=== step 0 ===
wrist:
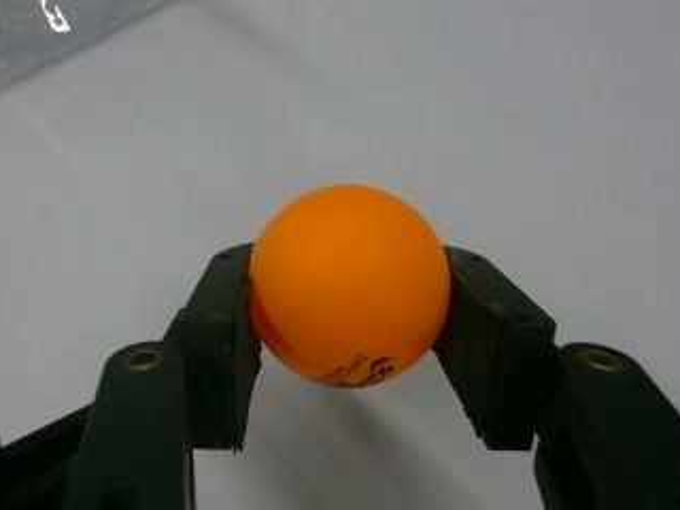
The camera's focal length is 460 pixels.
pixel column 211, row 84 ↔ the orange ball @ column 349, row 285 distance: 16 cm
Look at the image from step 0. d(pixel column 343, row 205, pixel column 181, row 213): 11 cm
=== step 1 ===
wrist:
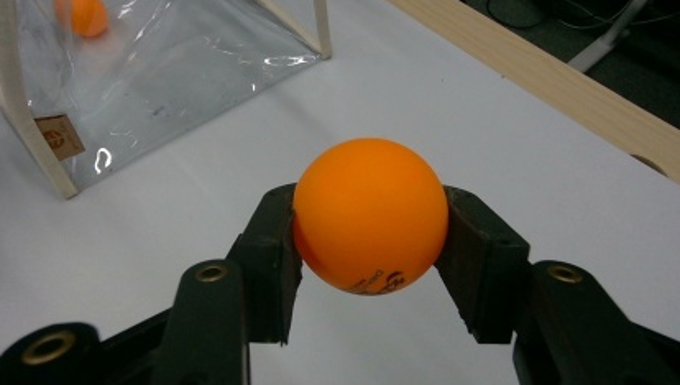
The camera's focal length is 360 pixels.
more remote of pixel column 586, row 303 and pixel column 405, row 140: pixel column 405, row 140
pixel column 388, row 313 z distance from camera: 22 cm
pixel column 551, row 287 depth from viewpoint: 6 cm
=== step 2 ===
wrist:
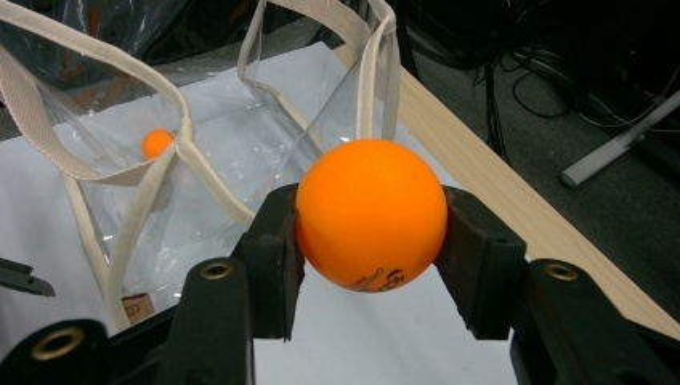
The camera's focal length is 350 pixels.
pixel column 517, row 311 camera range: 7 cm
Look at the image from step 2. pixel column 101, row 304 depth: 29 cm
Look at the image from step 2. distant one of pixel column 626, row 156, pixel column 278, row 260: pixel column 626, row 156
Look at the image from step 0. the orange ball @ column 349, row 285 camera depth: 7 cm
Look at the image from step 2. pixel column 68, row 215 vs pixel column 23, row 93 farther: pixel column 68, row 215
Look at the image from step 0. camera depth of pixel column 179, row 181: 17 cm
